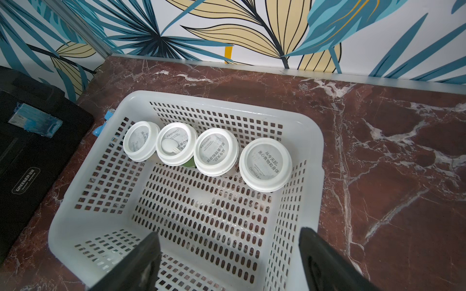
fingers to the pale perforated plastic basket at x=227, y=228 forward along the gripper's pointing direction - 127 mm
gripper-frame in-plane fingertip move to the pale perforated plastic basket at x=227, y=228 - left by 5 mm, down by 160 mm
